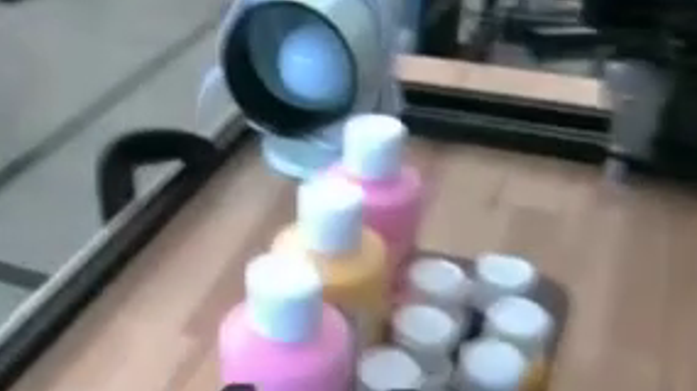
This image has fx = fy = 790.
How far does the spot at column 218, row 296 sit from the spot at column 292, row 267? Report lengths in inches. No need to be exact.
10 inches
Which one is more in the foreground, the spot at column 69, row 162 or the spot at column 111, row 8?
the spot at column 69, row 162
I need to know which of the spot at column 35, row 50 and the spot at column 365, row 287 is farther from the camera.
the spot at column 35, row 50
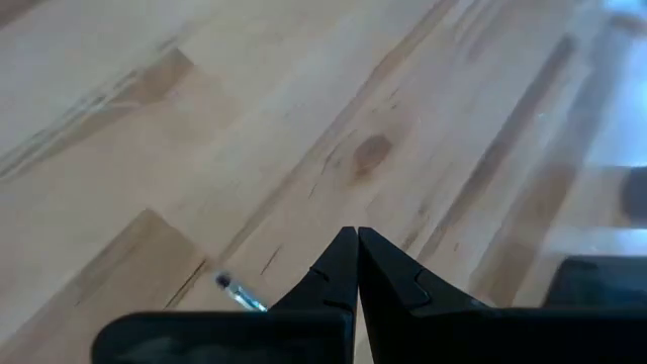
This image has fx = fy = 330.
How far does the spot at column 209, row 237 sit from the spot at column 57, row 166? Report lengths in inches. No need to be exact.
3 inches
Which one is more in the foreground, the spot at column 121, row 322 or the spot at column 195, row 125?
the spot at column 121, row 322
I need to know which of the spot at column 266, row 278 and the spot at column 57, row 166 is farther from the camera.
the spot at column 266, row 278
